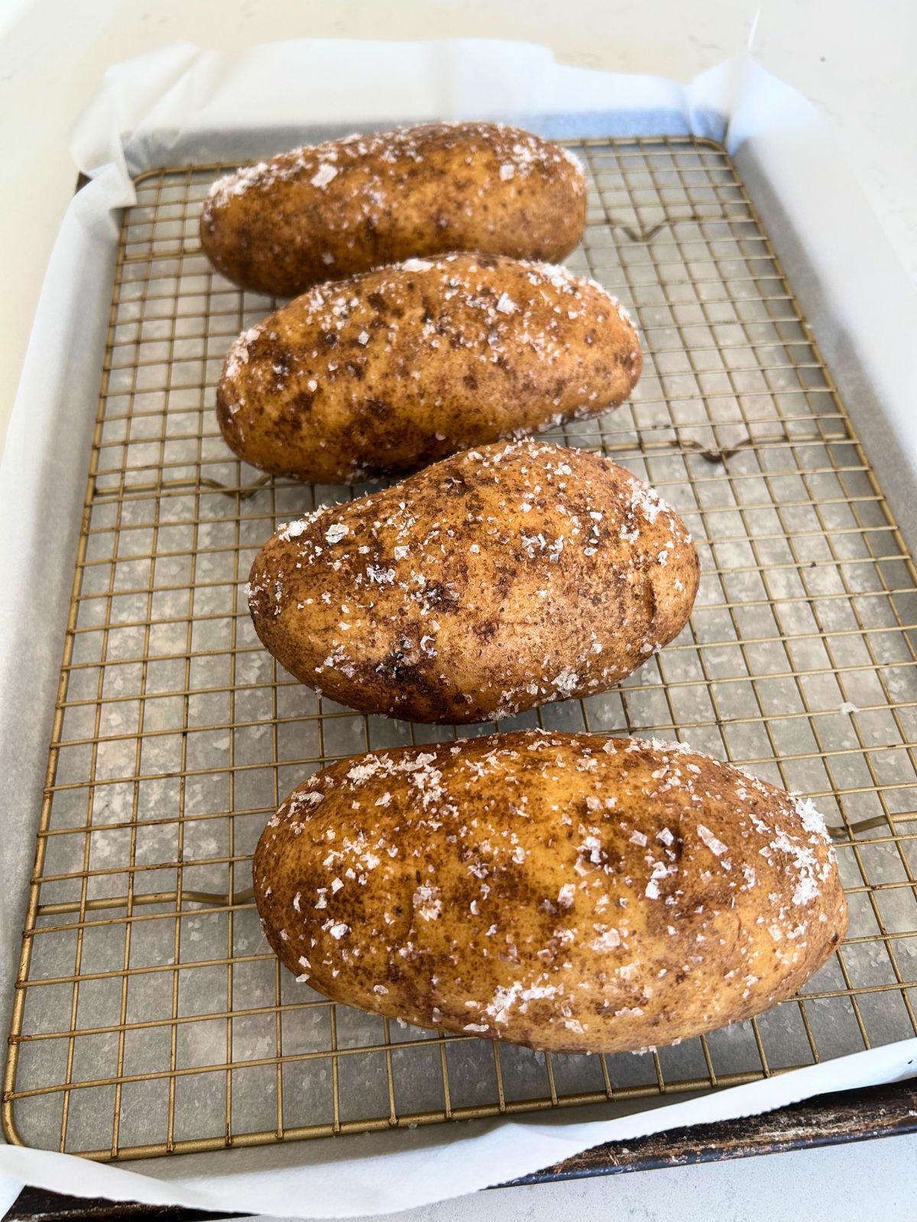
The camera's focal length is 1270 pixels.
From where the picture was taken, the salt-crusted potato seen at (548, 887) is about 29.1cm away.
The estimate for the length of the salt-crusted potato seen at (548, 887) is 13.8cm.
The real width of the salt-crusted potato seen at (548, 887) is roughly 7.2cm.
